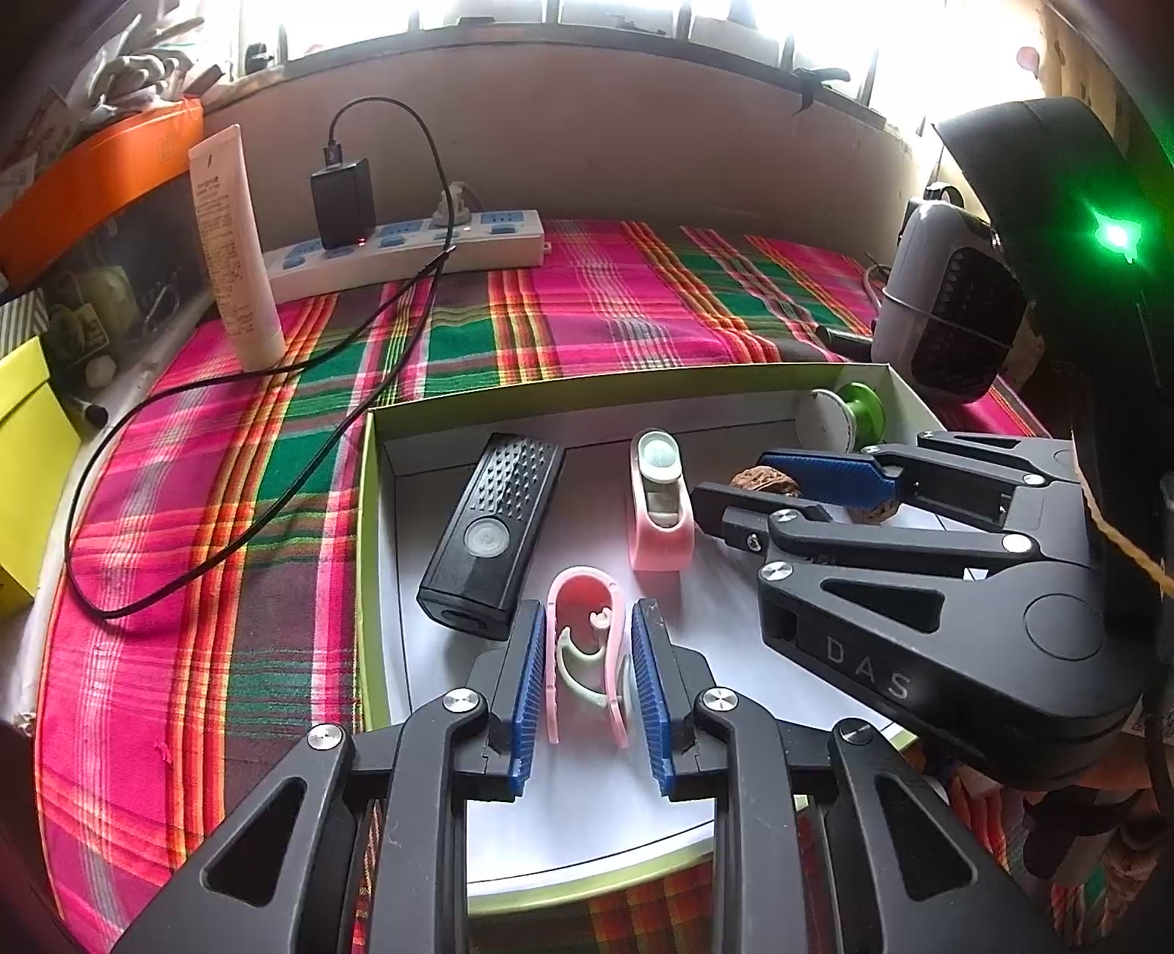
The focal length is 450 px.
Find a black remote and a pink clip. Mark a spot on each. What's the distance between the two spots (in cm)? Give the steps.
Black remote: pixel (475, 574), depth ≈ 11.7 cm
Pink clip: pixel (658, 534), depth ≈ 13.3 cm
Gap in the image plane ≈ 5.2 cm
Depth gap = 13.3 - 11.7 = 1.6 cm
Total distance = √(gap in the image plane² + depth gap²) = √(5.2² + 1.6²) = 5.4 cm
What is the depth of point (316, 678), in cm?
11.5
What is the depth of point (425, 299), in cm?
25.7
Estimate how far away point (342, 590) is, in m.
0.14
